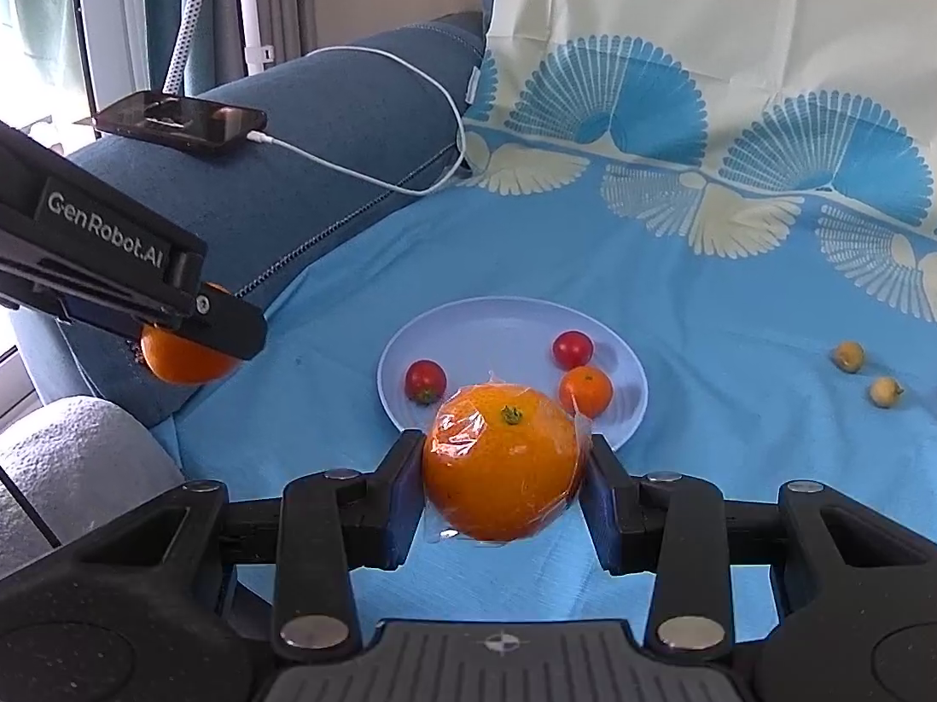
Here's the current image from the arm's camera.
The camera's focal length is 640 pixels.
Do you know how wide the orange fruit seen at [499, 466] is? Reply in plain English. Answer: Width-wise, the orange fruit seen at [499, 466] comes in at 1.2 in.
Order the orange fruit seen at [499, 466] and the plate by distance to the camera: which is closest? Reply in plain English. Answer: When the orange fruit seen at [499, 466] and the plate are compared by distance to the camera, the closer is the orange fruit.
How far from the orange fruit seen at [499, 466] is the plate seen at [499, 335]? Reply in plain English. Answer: From the plate seen at [499, 335] to the orange fruit seen at [499, 466] it is 16.3 in.
